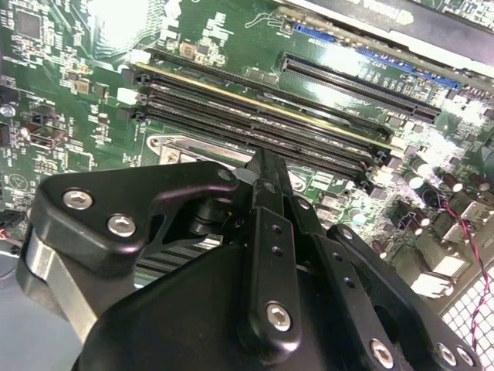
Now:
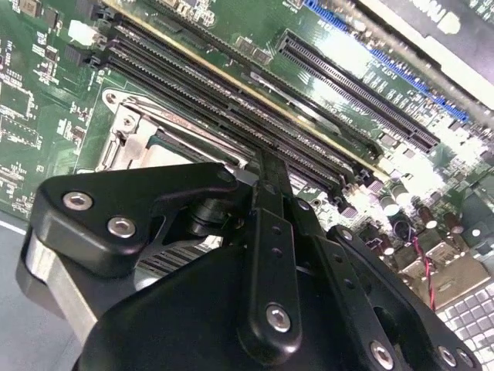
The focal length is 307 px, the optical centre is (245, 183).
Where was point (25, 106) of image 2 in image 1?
[87, 166]
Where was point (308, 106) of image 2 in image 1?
[317, 109]
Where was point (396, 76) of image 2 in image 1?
[386, 66]
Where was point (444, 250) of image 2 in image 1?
[477, 209]
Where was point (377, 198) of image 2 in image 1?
[400, 176]
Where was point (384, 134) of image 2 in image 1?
[389, 117]
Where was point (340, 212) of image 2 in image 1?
[369, 194]
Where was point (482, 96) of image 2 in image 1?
[451, 62]
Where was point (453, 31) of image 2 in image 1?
[409, 22]
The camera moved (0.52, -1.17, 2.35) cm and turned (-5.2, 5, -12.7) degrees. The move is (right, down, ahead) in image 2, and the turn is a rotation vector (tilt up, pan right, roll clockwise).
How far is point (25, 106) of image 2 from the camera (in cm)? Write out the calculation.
Same point in image 1: (87, 166)
Lens distortion: small
Corrected for the turn = (87, 166) rotated by (5.2, -5, 12.7) degrees = (60, 97)
Shift in x = 60 − 25 = 35 px
Pixels from centre = 60 − 245 = -185 px
Depth = (focal length × move right − pixels from centre × move ahead) ÷ shift = (307 × 0.52 − (-185) × 2.35) ÷ 35 = (159.64 − (-434.75)) ÷ 35 = 594.39 ÷ 35 = 17.0 cm
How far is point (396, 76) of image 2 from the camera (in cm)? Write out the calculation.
Same point in image 1: (386, 66)
Lens distortion: small
Corrected for the turn = (386, 66) rotated by (5.2, -5, 12.7) degrees = (384, 70)
Shift in x = 384 − 396 = -12 px
Pixels from centre = 384 − 245 = 139 px
Depth = (focal length × move right − pixels from centre × move ahead) ÷ shift = (307 × 0.52 − 139 × 2.35) ÷ (-12) = (159.64 − 326.65) ÷ (-12) = -167.01 ÷ (-12) = 13.9 cm
